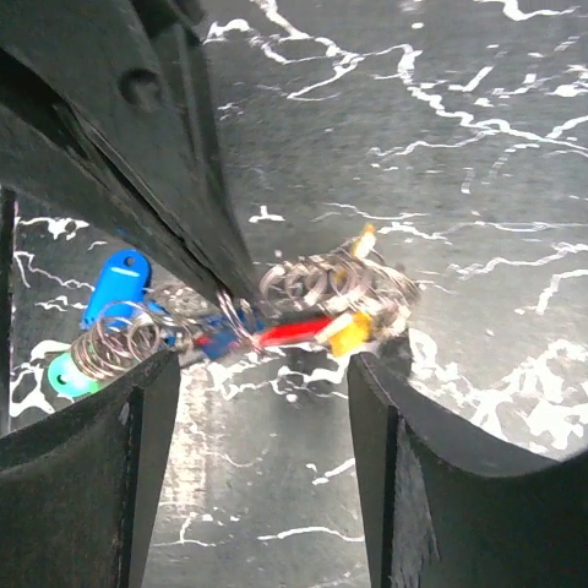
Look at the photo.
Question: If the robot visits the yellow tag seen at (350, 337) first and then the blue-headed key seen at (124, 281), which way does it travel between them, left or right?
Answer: Left

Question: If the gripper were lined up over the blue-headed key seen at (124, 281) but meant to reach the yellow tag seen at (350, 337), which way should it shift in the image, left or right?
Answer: Right

